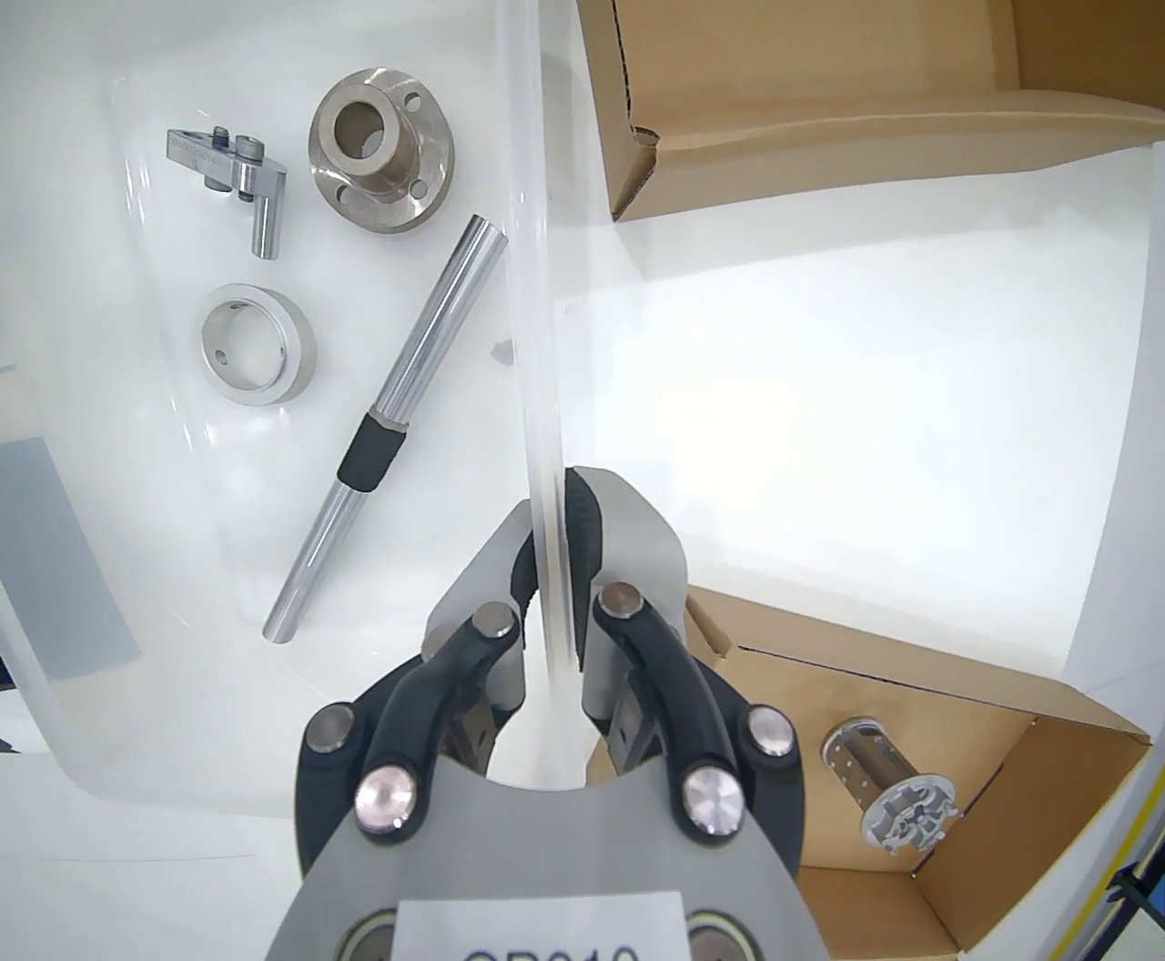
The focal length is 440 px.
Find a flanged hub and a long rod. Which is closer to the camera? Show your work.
Flanged hub: at (382, 151), depth ≈ 15.9 cm
Long rod: at (401, 400), depth ≈ 19.4 cm
Depths: 15.9 < 19.4
Closer: flanged hub
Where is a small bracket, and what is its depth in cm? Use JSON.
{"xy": [238, 170], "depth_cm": 16.4}
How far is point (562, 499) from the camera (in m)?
0.116
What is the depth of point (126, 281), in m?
0.188
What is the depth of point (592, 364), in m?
0.208
